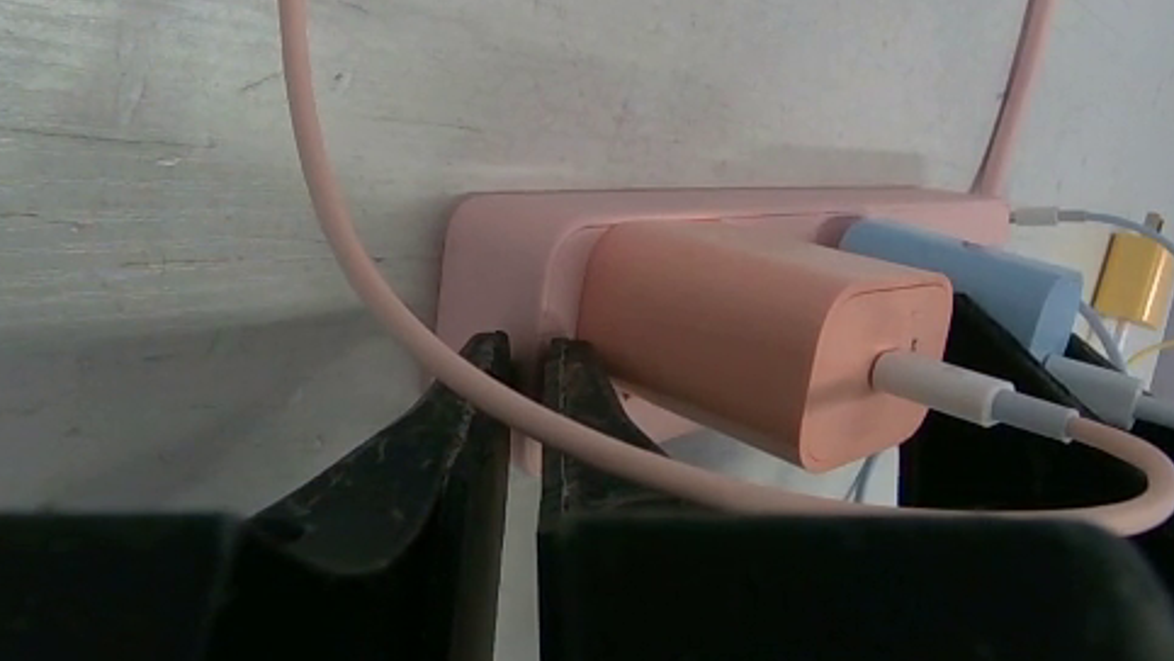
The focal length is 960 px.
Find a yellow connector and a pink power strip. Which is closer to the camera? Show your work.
Yellow connector: pixel (1136, 280), depth ≈ 47.8 cm
Pink power strip: pixel (516, 249), depth ≈ 14.8 cm
Comparison: 14.8 < 47.8
Answer: pink power strip
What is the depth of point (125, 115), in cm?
12.0
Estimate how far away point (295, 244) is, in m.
0.14
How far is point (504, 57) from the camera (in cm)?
16.4
